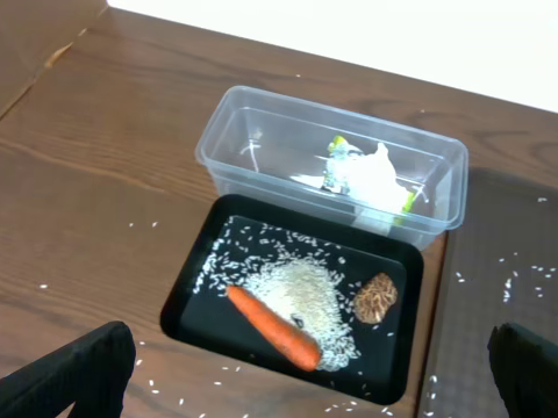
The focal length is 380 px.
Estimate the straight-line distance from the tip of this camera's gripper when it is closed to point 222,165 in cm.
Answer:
36.7

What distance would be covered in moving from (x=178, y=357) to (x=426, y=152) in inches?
15.49

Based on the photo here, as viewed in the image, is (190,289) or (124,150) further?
(124,150)

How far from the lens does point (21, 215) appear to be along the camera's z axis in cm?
52.4

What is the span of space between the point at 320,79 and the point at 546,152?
0.40 m

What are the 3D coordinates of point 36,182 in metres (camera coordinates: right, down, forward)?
(-0.331, -0.036, 0.549)

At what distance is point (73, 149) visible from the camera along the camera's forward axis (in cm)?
57.8

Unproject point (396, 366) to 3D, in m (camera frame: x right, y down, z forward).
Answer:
(0.134, 0.178, 0.415)

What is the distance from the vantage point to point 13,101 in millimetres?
627

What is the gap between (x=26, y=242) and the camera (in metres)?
0.51

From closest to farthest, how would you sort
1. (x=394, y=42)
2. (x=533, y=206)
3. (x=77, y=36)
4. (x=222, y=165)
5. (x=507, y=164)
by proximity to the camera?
(x=222, y=165) < (x=533, y=206) < (x=507, y=164) < (x=394, y=42) < (x=77, y=36)

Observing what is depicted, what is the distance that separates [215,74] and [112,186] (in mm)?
259

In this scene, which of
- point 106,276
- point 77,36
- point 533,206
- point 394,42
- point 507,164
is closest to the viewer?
point 106,276

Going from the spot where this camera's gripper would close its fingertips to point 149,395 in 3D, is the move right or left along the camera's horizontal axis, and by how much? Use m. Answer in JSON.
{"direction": "left", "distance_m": 0.145}

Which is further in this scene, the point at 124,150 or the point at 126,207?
the point at 124,150

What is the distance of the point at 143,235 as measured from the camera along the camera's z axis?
0.51 meters

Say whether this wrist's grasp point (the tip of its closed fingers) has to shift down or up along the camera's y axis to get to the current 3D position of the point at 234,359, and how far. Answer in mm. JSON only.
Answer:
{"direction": "down", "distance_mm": 134}

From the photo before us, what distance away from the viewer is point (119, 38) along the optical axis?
70.4cm

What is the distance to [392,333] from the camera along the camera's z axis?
434 millimetres

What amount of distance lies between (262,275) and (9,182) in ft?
1.23

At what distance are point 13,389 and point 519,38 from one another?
691 millimetres

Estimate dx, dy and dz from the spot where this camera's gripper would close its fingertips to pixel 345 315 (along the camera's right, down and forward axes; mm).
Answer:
(72, 93, 350)

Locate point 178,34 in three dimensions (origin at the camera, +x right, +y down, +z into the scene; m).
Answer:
(-0.182, -0.321, 0.711)

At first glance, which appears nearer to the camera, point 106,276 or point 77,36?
point 106,276

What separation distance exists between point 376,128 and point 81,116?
448 mm

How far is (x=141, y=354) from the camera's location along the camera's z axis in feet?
1.42

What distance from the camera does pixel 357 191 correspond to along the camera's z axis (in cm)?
50.1
